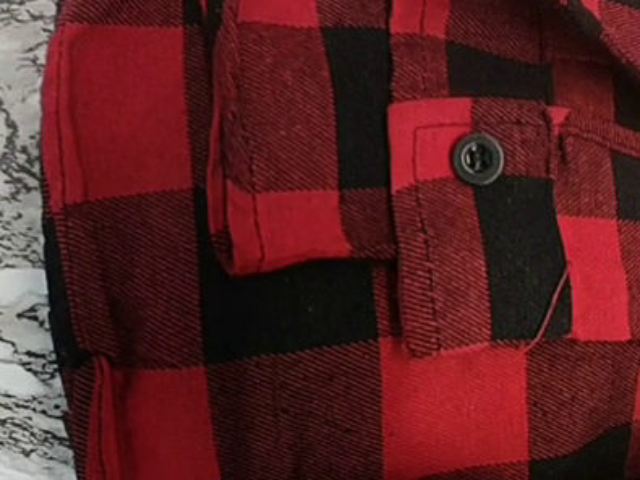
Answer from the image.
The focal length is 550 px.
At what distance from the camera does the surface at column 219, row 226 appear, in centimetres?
~11.3 cm

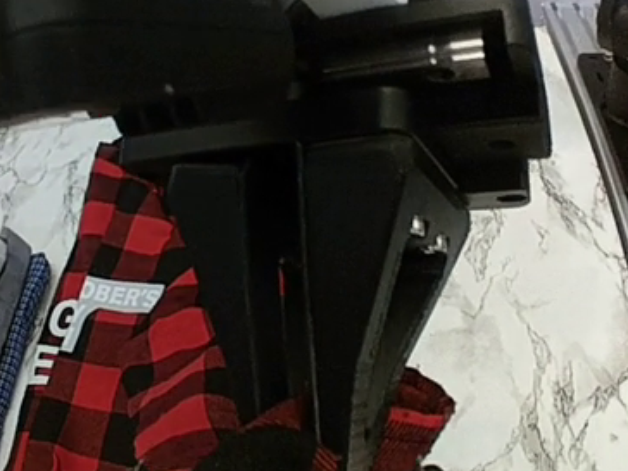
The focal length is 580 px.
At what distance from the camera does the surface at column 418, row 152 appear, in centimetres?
~10.7 cm

